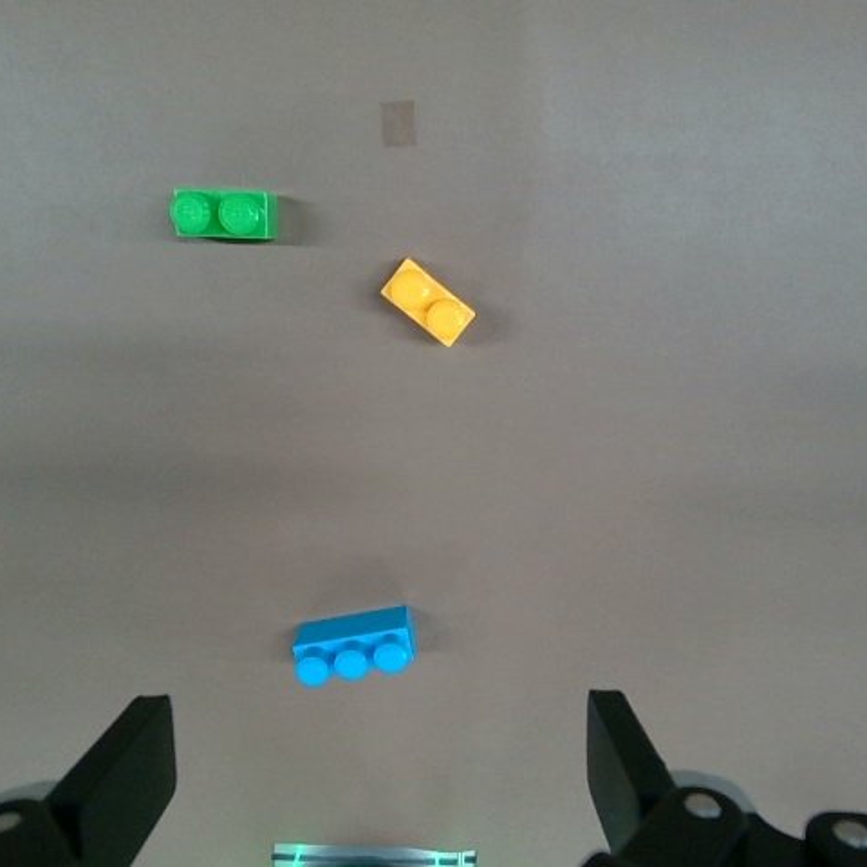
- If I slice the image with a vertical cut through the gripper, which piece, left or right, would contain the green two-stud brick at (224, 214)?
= left
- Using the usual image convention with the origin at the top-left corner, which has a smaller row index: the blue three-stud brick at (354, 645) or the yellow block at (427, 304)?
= the yellow block
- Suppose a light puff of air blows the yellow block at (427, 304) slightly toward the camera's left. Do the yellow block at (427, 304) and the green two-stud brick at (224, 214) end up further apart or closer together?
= closer together
